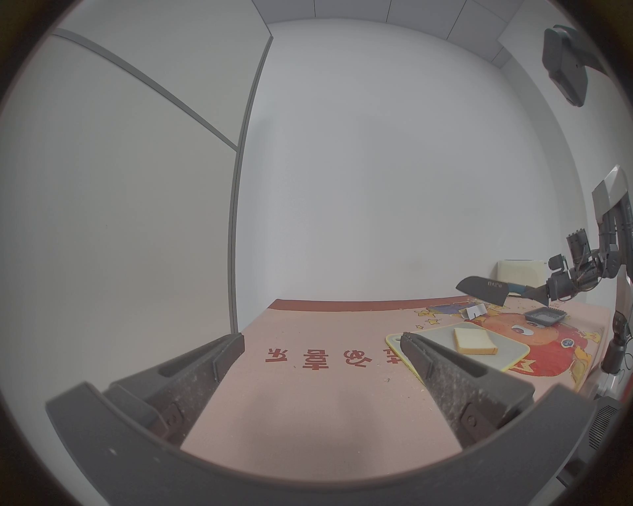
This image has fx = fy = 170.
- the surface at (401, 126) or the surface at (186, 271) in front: surface at (186, 271)
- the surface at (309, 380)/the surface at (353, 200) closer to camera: surface at (309, 380)
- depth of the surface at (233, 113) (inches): 11.4
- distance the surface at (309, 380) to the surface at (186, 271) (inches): 9.6
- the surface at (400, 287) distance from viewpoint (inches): 24.7
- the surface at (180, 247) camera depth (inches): 8.6
